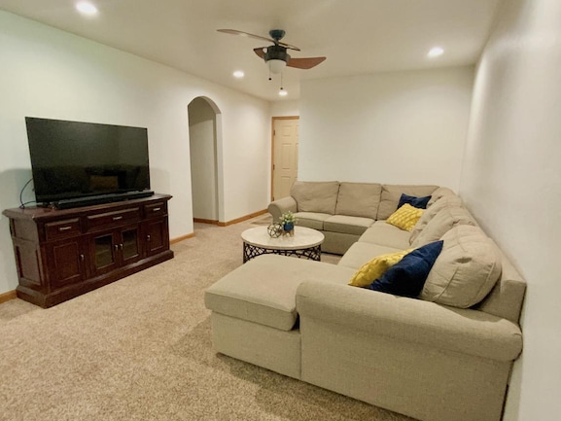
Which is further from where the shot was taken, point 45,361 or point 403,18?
point 403,18

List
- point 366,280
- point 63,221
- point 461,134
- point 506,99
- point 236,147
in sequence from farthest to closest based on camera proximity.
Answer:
point 236,147 > point 461,134 > point 63,221 > point 506,99 > point 366,280

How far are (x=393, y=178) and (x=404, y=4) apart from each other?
259cm

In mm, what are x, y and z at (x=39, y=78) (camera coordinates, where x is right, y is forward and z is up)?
(-2266, 2768, 1240)

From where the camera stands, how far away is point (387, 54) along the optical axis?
11.9 feet

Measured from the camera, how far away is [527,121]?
1.55 meters

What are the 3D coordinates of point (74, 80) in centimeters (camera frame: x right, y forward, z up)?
(-213, 305, 134)

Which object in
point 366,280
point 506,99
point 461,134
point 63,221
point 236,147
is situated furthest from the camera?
point 236,147

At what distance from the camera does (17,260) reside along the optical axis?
106 inches

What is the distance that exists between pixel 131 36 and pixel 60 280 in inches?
98.0

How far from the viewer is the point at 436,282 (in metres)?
1.46

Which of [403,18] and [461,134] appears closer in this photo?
[403,18]

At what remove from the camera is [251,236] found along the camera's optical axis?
3138mm

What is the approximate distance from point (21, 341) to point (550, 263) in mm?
3072

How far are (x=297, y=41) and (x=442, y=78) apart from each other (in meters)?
2.29

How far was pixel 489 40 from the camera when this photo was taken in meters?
2.96

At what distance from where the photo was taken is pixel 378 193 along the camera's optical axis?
4.39 m

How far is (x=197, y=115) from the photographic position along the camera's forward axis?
550cm

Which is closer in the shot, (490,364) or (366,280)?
(490,364)

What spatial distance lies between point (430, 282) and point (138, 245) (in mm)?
3021

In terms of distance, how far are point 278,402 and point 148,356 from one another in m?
0.94

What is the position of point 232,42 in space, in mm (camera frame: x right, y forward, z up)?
(-500, 3135, 1753)

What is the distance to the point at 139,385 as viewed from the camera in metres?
1.69
